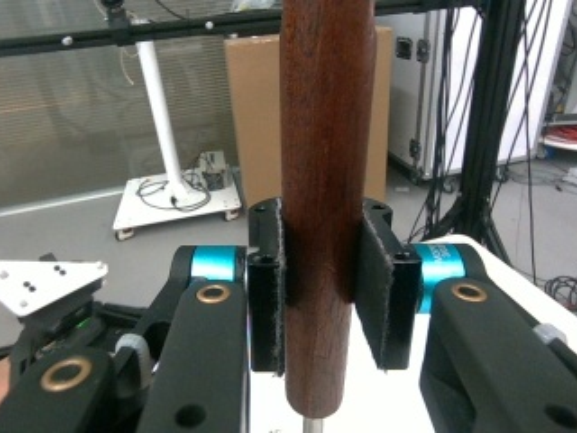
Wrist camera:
What's the as-the-crow-flies distance from the surface at (514, 186) to the surface at (40, 74)? Round it. Reply in plain English.
~2.9 metres
How do the surface at (8, 103) and the surface at (255, 36) compare, which is closer to the camera? Reply in plain English.
The surface at (255, 36), it seems.
the depth at the surface at (514, 186)? Round it. Reply in plain English.
Estimated at 2.3 metres.
If you measured straight from the surface at (71, 147) to the surface at (545, 271) with a ruler, what would you get? Round it. Reply in plain English.
It comes to 2.7 metres.
Tell me the distance from the viewpoint to the surface at (545, 271). Round it. Reply in plain English.
The depth is 1.6 metres.
